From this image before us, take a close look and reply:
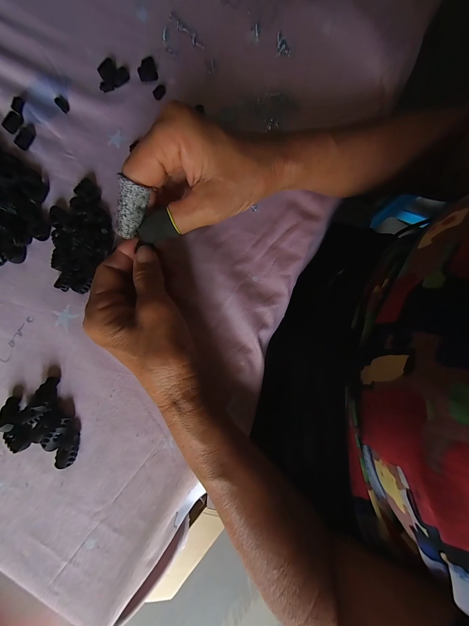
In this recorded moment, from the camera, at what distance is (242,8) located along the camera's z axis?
0.970 feet

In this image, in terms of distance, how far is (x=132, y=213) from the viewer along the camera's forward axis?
17.1 centimetres

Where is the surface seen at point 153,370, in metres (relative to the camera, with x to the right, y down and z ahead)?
(-0.053, 0.038, 0.153)

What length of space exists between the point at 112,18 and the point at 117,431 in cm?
50.2

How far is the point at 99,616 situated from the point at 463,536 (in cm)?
26.5

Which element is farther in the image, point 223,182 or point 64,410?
point 64,410

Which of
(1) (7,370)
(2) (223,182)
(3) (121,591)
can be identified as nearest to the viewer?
(2) (223,182)

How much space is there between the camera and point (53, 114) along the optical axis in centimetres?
27.3

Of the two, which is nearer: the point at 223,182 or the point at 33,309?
the point at 223,182

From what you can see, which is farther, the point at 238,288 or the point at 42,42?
the point at 42,42

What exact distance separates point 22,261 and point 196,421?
9.79 inches

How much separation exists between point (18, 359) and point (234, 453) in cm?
22.3

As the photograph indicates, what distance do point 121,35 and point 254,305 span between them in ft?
1.27

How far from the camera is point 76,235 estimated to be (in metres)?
0.24

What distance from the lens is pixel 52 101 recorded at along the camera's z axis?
0.898 feet

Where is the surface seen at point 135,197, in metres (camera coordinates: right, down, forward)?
(-0.070, -0.082, 0.164)

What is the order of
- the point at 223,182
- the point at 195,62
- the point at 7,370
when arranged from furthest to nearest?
the point at 195,62 → the point at 7,370 → the point at 223,182

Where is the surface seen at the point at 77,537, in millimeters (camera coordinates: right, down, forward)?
(-132, 189, 195)

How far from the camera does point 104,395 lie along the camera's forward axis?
0.22 metres

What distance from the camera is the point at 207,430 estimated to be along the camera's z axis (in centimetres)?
16.2

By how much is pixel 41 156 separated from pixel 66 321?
197 mm

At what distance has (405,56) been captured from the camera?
0.950 feet

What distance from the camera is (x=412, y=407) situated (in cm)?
12.4
